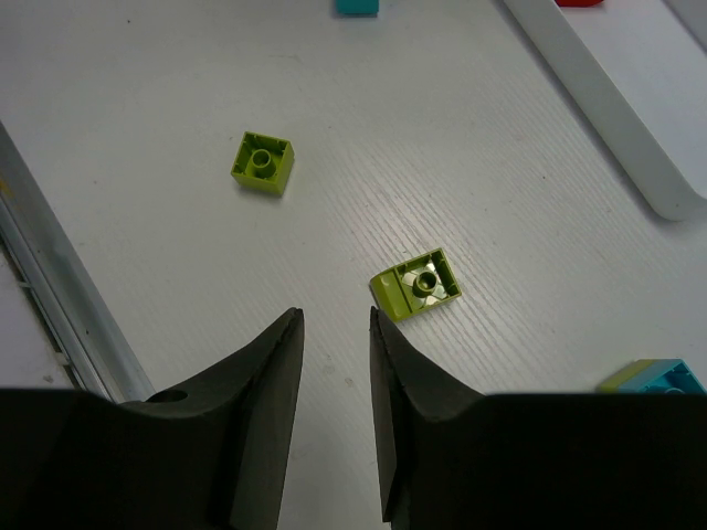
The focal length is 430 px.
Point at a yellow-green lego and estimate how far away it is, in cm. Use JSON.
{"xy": [263, 160], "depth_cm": 29.2}
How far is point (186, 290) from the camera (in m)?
0.29
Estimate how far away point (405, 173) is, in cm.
29.8
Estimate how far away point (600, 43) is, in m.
0.31
